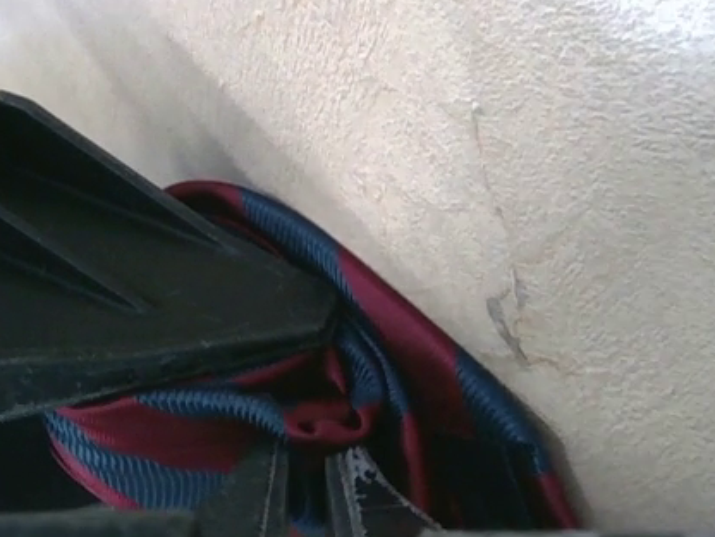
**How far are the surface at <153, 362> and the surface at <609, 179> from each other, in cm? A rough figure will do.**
approx. 8 centimeters

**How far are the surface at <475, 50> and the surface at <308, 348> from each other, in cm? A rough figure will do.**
approx. 6 centimeters

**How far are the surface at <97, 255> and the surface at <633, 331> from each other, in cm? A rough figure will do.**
approx. 10 centimeters

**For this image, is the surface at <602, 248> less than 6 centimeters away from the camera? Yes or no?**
no

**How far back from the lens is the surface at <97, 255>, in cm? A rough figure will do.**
approx. 14 centimeters

